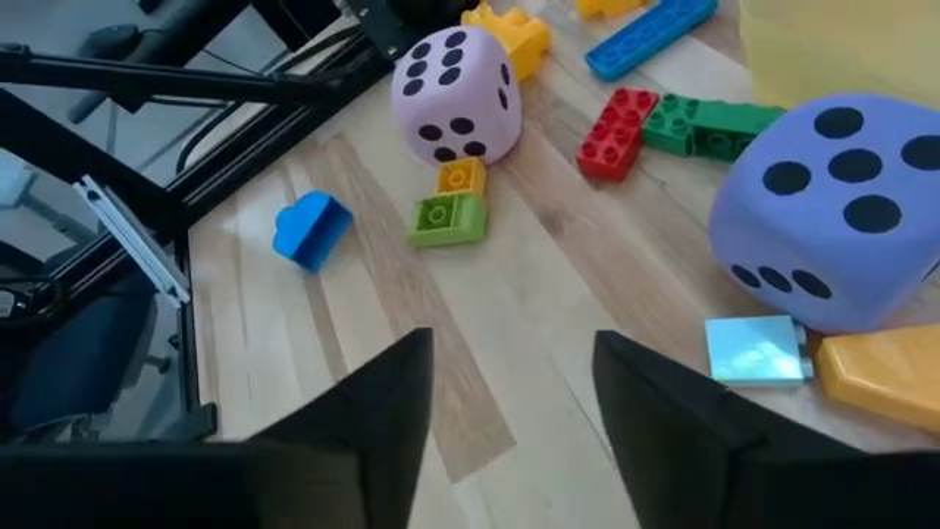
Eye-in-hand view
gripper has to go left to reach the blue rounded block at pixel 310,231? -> Yes.
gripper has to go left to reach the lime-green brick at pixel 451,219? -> Yes.
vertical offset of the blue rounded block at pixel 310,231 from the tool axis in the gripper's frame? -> The TCP, moving up or down in the gripper frame to center on the blue rounded block at pixel 310,231, needs to go 5.6 cm down.
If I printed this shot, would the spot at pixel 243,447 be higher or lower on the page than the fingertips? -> In the shot, the spot at pixel 243,447 appears lower than the fingertips.
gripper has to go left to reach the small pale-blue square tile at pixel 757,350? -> No.
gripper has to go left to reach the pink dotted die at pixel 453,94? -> Yes.
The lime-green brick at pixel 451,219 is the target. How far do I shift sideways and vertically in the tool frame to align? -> In the gripper frame, pointing the fingers straight at the lime-green brick at pixel 451,219 calls for a shift of 2.6 cm to the left and 3.4 cm down.
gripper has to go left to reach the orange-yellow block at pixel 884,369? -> No.
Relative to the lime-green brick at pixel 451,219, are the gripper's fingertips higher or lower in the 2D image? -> In the 2D image, the gripper's fingertips appear lower than the lime-green brick at pixel 451,219.
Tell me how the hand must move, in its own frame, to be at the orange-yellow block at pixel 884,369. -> Shift 15.9 cm to the right, 5.2 cm down and 7.3 cm forward.
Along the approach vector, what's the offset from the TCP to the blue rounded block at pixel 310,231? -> 28.8 cm along the approach axis.
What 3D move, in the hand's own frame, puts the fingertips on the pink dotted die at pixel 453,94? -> The hand-frame displacement from the fingertips to the pink dotted die at pixel 453,94 is 2.4 cm to the left, 5.1 cm up and 24.7 cm forward.
